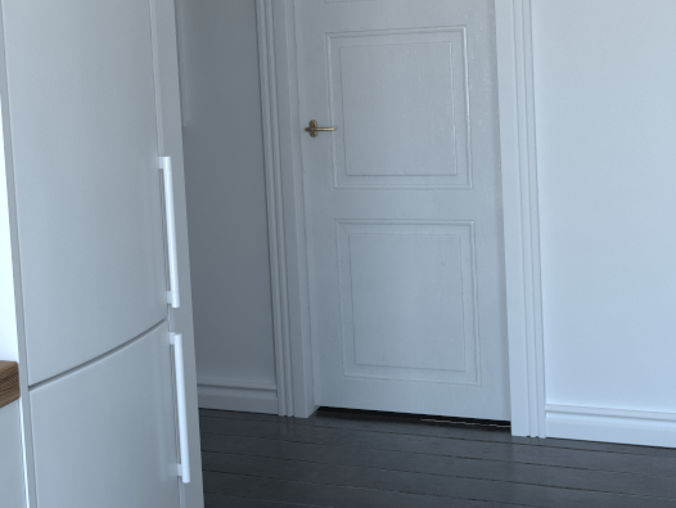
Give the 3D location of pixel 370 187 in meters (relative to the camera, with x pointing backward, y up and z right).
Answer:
(-4.33, 0.26, 0.12)

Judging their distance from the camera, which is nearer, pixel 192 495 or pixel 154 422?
pixel 154 422

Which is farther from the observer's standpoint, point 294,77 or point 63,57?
point 294,77

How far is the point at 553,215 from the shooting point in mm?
4060

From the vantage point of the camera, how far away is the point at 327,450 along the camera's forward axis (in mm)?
4165

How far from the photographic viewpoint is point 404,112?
4.23 meters

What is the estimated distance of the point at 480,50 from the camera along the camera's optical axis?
4086 millimetres

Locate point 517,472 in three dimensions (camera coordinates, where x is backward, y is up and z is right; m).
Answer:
(-3.90, -0.72, 0.59)

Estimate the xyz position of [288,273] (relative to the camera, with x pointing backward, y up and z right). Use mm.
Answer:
(-4425, -72, -193)

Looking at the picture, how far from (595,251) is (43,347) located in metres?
2.33

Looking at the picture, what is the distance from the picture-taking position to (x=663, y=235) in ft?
13.0

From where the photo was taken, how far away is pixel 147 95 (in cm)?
260

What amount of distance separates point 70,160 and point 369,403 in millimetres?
2434

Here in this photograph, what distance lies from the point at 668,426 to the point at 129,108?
7.94 feet

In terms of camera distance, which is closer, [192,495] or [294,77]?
[192,495]

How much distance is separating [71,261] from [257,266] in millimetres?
2197

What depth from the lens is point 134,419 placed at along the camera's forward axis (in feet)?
8.43

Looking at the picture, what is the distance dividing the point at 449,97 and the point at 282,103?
639 millimetres

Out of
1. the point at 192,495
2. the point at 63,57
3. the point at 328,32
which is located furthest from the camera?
the point at 328,32

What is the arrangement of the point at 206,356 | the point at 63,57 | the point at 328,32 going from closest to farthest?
the point at 63,57 < the point at 328,32 < the point at 206,356

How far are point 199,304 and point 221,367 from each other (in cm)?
27

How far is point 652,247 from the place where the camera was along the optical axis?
3969 millimetres

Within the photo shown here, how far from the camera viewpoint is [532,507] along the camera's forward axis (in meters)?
3.62
